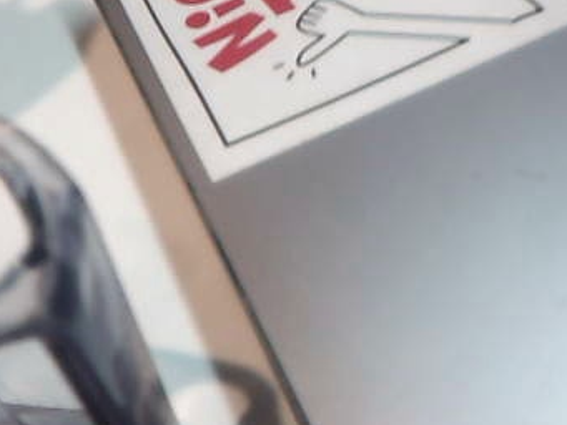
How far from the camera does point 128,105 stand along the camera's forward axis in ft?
0.667

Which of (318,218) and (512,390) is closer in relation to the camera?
(512,390)

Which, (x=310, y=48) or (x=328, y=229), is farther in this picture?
(x=310, y=48)

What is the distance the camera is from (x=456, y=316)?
0.132m

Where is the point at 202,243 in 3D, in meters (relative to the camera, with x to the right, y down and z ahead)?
(-0.019, 0.007, 0.173)

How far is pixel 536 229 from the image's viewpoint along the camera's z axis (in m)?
0.139

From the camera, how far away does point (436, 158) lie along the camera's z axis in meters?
0.152

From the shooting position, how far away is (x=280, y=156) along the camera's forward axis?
0.158 meters

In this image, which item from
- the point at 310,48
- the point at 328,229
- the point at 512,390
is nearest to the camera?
the point at 512,390

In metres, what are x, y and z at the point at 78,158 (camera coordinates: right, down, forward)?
(-0.053, -0.014, 0.195)

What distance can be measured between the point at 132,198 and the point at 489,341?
0.307ft

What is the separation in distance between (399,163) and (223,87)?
0.047 meters

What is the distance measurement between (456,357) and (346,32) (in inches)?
3.29

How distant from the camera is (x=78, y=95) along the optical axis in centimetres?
20.9

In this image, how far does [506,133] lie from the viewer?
0.152 metres

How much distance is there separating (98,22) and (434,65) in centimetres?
11.2

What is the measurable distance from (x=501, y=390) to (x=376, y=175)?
48 millimetres

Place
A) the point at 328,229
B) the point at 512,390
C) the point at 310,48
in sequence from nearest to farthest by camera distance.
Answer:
1. the point at 512,390
2. the point at 328,229
3. the point at 310,48

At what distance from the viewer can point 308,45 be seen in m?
0.176

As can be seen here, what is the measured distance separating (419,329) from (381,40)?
73 mm

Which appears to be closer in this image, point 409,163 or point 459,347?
point 459,347

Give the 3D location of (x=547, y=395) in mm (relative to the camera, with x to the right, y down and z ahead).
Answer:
(41, 28, 122)

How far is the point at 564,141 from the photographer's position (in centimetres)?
14.9
